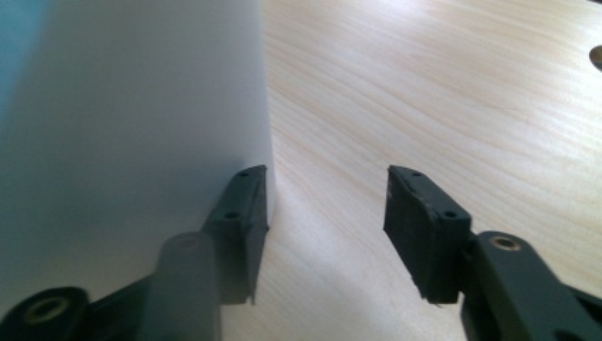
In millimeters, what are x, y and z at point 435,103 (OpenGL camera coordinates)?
(100, 50, -229)

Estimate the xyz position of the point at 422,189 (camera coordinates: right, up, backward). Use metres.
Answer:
(0.034, -0.005, -0.085)

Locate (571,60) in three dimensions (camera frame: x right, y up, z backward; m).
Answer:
(0.224, 0.091, -0.254)

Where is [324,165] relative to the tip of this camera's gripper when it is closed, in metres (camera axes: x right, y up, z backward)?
(0.007, 0.010, -0.088)

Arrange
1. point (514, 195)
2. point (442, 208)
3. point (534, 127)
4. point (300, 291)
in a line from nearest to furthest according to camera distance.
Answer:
point (442, 208) < point (300, 291) < point (514, 195) < point (534, 127)

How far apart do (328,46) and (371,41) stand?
38mm

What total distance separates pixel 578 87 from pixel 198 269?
305 mm

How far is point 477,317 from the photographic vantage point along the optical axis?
0.066 metres

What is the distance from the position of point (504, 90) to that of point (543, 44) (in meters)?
0.077

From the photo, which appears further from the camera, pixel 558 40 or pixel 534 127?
pixel 558 40

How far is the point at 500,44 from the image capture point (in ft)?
0.876

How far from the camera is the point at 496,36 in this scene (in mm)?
273

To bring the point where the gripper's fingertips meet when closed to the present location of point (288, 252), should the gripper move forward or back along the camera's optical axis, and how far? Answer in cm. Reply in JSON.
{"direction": "forward", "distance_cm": 5.7}

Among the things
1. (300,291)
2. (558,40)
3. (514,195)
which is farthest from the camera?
(558,40)

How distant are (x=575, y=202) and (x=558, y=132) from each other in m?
0.055

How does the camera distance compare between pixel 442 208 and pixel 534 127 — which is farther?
pixel 534 127

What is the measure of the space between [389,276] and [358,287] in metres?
0.018

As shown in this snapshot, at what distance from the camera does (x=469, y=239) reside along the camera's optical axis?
0.072m

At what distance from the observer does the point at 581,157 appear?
20.1cm

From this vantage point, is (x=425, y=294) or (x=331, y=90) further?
(x=331, y=90)

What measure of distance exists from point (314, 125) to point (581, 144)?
7.11 inches

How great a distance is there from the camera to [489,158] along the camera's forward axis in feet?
0.659

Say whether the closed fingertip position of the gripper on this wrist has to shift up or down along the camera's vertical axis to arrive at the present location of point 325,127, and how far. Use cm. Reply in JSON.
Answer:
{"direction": "up", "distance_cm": 3.7}

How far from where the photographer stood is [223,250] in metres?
0.072

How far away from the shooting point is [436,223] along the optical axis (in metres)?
0.072

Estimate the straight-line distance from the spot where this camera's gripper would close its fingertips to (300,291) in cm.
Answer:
7.2

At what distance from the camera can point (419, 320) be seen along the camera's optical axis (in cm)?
15.0
